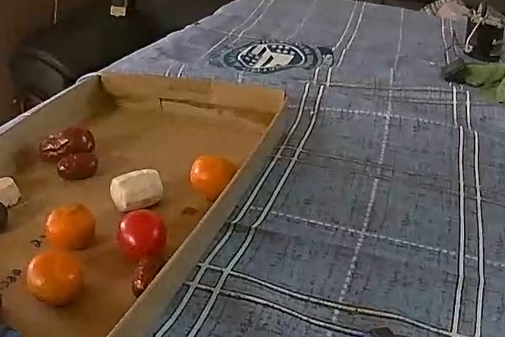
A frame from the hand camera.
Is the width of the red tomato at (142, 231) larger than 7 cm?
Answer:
no
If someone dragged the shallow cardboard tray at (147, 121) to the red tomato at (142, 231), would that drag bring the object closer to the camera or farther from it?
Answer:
closer
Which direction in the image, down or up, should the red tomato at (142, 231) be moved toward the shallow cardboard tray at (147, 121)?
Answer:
up
